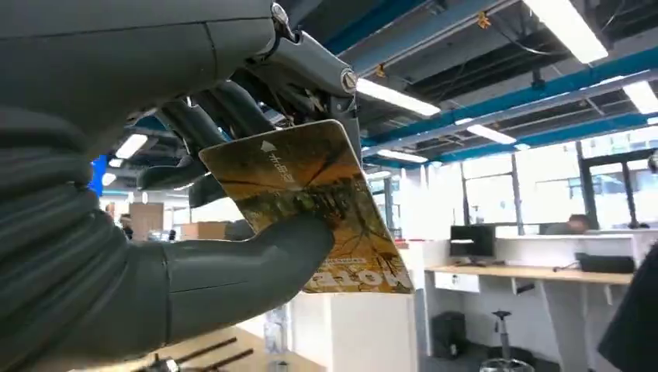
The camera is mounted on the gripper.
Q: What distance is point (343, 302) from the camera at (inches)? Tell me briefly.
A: Close to 21.4 inches.
